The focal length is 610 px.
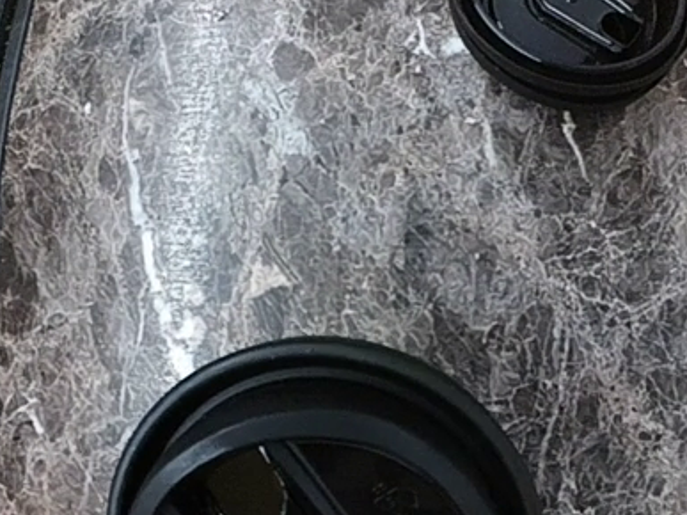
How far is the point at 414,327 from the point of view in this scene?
0.216m

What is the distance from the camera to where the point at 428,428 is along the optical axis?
99 millimetres

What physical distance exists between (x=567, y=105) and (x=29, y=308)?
0.223 meters

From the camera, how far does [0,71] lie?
0.799ft

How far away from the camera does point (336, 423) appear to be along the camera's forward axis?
9.3 cm

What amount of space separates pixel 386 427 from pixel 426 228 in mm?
133

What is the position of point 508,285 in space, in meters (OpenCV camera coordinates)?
(0.060, 0.010, 0.214)

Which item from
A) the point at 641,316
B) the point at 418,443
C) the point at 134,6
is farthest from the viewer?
the point at 134,6

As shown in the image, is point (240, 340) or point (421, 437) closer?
point (421, 437)

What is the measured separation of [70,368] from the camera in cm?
22.8

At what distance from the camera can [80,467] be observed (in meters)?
0.224

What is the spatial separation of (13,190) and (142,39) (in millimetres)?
85

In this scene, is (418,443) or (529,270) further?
(529,270)

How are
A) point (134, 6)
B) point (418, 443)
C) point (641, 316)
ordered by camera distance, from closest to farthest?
point (418, 443) → point (641, 316) → point (134, 6)

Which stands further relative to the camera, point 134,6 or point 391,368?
point 134,6

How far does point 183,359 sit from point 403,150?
11.4 cm

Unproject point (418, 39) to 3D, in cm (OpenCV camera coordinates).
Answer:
(2.8, -8.5, 22.6)

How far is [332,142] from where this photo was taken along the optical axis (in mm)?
225

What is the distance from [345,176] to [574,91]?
0.088 metres

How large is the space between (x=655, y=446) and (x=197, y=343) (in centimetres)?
18.0

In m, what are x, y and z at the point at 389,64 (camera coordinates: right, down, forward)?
(0.017, -0.074, 0.226)

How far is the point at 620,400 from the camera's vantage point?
0.677 ft

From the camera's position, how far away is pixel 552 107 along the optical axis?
20.1cm
